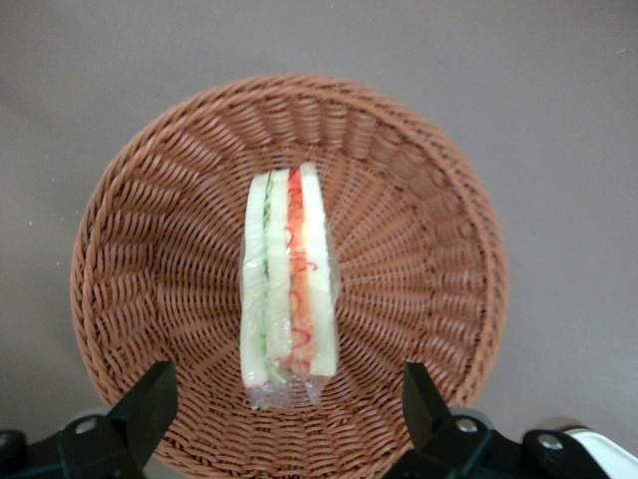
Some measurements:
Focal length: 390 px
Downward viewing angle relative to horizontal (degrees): 84
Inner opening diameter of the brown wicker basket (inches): 10.4
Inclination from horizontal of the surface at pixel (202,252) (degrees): 1
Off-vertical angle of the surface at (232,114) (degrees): 30
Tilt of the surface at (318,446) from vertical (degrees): 36
